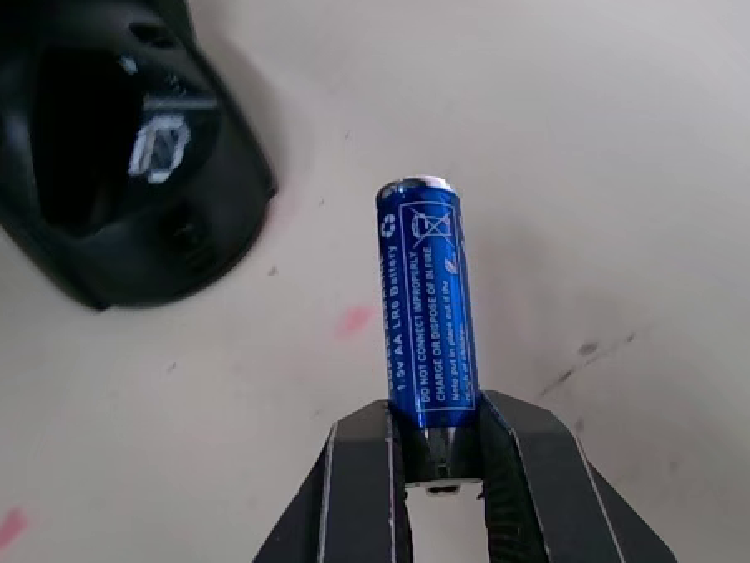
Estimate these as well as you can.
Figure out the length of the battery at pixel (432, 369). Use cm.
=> Best guess, 4.9 centimetres.
